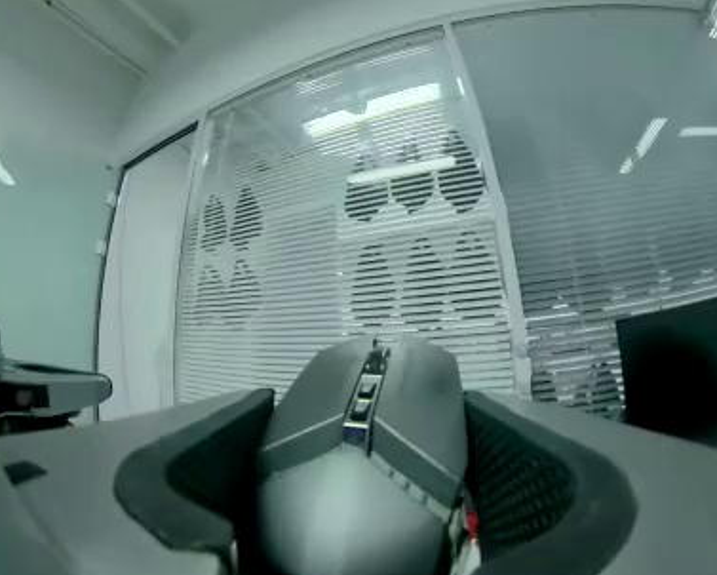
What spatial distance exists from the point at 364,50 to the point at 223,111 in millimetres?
754

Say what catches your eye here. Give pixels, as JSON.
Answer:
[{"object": "mouse", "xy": [354, 513]}]

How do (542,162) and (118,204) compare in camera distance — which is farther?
(118,204)

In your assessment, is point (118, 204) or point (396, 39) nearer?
point (396, 39)

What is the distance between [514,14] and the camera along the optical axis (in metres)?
0.713

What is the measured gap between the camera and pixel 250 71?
3.746 feet

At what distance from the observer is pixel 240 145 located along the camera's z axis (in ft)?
3.677

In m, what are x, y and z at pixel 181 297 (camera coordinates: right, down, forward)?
(-0.724, 0.058, 1.092)

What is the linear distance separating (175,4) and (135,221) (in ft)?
5.316

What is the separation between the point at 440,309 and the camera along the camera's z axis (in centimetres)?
76.8

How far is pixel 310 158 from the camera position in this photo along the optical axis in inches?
38.72

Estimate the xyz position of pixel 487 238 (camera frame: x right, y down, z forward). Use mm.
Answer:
(358, -128, 739)

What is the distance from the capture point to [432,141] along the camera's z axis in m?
0.827

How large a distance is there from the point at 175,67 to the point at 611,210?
2517mm

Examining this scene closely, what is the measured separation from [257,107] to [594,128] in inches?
52.40

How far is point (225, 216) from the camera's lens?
110.0 centimetres

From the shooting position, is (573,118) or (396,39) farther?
(396,39)

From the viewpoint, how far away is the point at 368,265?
864 mm
